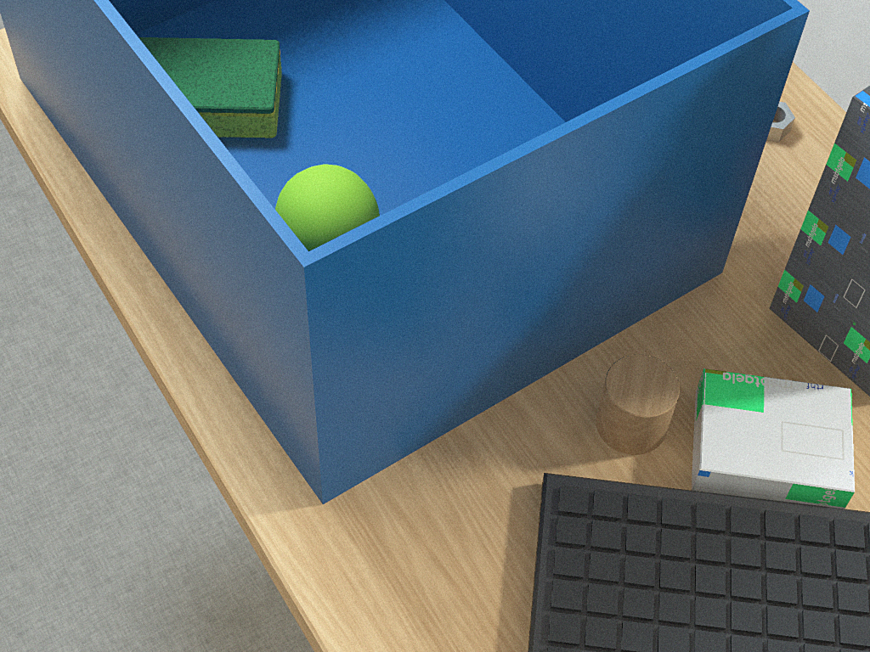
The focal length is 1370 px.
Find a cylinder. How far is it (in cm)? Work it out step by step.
Location: (637, 404)
Edges: (625, 453), (649, 356)
Size in pixels = √((649 - 625)² + (453 - 356)²) = 100 px
Physical size ≈ 5.9 cm
Depth = focal length × physical size / size in pixels = 1370 × 5.9 / 100 = 80.8 cm
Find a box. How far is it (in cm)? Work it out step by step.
Location: (773, 439)
Edges: (694, 429), (852, 448)
Size in pixels = √((852 - 694)² + (448 - 429)²) = 159 px
Physical size ≈ 8.8 cm
Depth = focal length × physical size / size in pixels = 1370 × 8.8 / 159 = 75.8 cm
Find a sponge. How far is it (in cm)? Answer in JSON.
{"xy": [225, 81], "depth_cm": 91.3}
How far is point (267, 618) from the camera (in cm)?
140.1
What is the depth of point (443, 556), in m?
0.75
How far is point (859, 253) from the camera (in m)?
0.76
